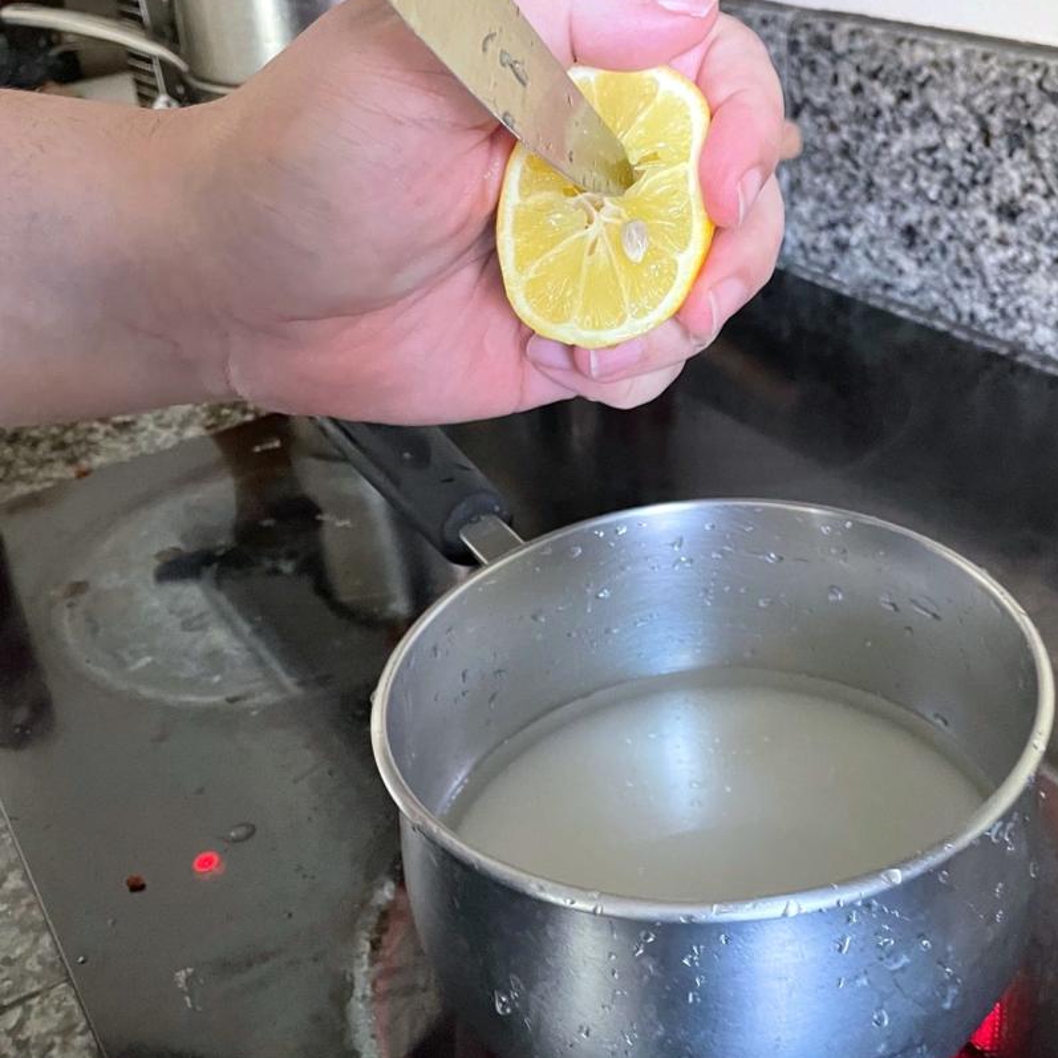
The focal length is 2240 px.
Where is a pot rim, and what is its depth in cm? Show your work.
Location: (748, 906)
Opposite edges: (381, 773), (1049, 728)
Size in pixels = sqrt((1049 - 381)^2 + (773 - 728)^2) = 670 px
Real size ≈ 14.5 cm
Depth = focal length * real size / size in pixels = 2240 * 14.5 / 670 = 48.5 cm
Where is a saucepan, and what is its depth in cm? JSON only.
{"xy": [705, 955], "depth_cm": 47.7}
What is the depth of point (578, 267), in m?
0.65
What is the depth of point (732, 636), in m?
0.66
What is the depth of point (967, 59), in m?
0.79
